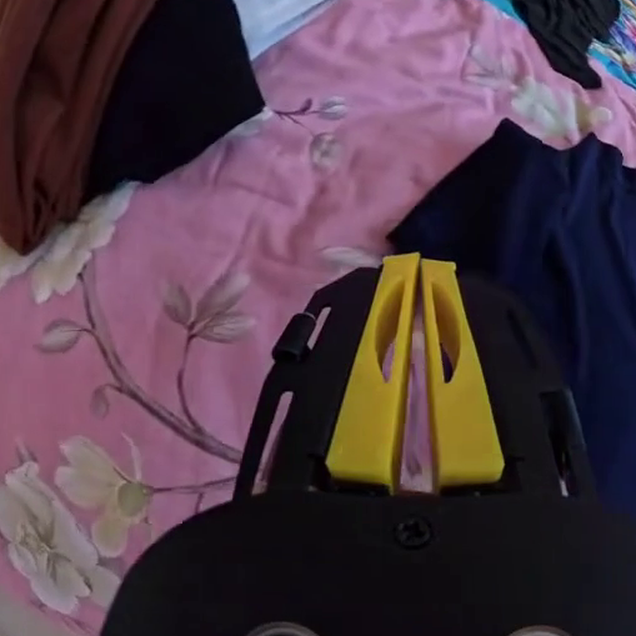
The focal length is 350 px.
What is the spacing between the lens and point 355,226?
24.9 cm

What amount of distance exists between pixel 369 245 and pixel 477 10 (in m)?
0.414

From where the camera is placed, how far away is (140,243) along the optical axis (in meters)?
0.243

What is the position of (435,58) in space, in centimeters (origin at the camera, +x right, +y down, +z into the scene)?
(11.1, -27.8, 29.4)

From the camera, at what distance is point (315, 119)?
272mm

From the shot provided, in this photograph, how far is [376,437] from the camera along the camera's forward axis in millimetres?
71

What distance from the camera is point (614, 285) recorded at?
246 mm

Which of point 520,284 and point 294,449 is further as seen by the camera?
point 520,284

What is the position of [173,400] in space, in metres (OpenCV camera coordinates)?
(-0.091, 0.052, 0.214)

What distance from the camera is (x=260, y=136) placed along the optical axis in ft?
0.877

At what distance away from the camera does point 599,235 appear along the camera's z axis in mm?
257

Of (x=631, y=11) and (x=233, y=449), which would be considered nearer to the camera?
(x=233, y=449)

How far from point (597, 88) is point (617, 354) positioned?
383mm

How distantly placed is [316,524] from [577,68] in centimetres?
58.3

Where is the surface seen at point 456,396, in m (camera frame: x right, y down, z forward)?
(0.029, 0.018, 0.073)

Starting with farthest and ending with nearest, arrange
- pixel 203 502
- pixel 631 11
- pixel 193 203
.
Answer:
1. pixel 631 11
2. pixel 193 203
3. pixel 203 502

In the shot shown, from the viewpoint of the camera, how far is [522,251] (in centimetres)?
22.3

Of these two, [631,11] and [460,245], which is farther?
[631,11]

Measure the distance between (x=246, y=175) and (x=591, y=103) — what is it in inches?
17.19

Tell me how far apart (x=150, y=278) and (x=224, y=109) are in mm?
128

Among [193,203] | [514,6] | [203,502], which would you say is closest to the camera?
[203,502]

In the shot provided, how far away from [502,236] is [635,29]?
93.1 cm

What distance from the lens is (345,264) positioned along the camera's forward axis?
24.1 centimetres
